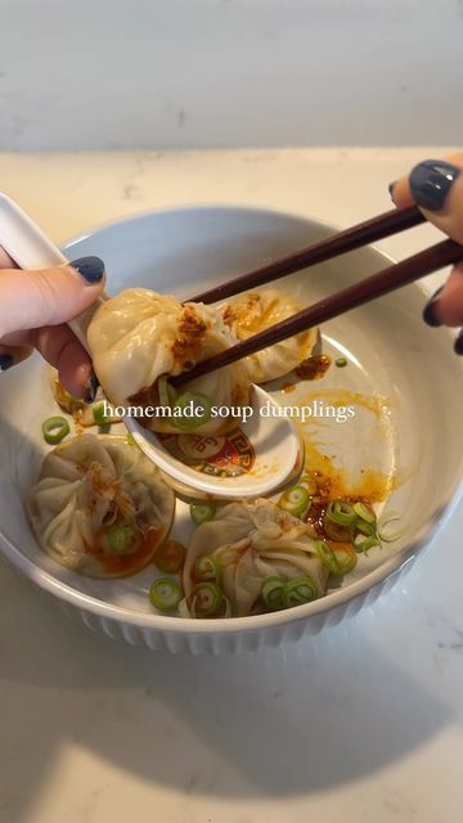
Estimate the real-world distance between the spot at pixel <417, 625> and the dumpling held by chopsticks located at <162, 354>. 136 millimeters
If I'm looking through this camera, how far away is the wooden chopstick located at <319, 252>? 430 millimeters
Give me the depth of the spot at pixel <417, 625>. 425 millimeters
